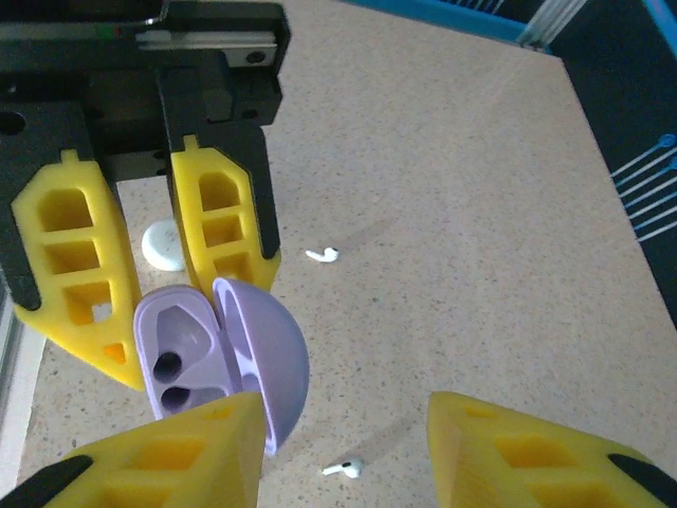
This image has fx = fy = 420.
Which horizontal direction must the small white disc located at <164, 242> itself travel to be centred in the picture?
right

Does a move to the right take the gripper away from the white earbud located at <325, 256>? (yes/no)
yes

